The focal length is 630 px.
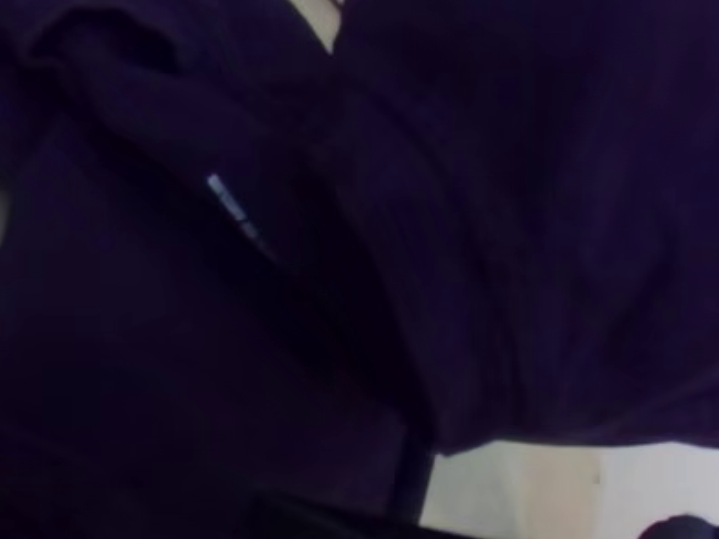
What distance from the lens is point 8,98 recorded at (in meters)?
0.132

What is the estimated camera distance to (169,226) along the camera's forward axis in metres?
0.143

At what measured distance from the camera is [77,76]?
0.437 feet

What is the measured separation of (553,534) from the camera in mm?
400

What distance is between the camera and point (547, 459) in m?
0.421

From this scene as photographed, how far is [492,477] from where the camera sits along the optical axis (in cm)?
33.6

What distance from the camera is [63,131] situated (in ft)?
0.437
